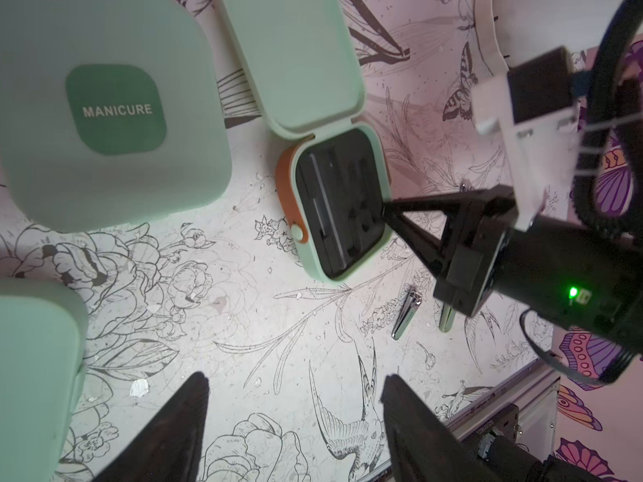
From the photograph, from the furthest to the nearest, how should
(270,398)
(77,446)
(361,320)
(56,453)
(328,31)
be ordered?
(361,320) → (270,398) → (328,31) → (77,446) → (56,453)

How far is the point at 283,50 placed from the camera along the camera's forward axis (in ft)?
0.61

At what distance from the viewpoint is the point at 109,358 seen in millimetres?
161

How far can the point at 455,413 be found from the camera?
406 millimetres

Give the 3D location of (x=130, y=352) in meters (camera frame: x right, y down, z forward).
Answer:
(-0.125, 0.068, 0.167)

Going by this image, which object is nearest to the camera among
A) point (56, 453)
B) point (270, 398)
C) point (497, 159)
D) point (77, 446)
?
point (56, 453)

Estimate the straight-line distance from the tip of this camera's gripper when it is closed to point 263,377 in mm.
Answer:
147

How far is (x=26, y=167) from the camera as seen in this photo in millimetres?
110

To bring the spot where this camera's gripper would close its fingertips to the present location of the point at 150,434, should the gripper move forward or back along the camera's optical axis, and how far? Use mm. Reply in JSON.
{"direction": "back", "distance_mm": 31}

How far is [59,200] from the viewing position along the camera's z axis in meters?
0.12

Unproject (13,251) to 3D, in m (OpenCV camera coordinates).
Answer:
(-0.165, 0.005, 0.129)

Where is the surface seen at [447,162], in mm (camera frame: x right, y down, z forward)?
(144, -86, 325)

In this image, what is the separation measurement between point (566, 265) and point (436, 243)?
0.268 feet

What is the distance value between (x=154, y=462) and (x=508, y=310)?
0.52m

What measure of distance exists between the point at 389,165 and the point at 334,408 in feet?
0.77

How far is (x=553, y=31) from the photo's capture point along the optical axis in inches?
11.93

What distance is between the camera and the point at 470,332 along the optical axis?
1.319 ft

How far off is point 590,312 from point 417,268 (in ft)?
0.52

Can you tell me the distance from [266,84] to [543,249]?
20.5 centimetres

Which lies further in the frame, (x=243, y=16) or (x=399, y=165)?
(x=399, y=165)

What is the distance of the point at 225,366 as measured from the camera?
0.20 meters

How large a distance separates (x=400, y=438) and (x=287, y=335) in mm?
158

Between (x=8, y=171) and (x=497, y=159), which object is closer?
(x=8, y=171)

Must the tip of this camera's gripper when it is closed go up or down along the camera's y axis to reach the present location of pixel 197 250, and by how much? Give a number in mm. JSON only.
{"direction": "up", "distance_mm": 43}

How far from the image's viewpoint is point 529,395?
0.54m

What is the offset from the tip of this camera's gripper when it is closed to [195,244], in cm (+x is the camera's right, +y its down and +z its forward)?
(-8.0, -4.7, 8.6)

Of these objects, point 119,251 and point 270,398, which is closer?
point 119,251
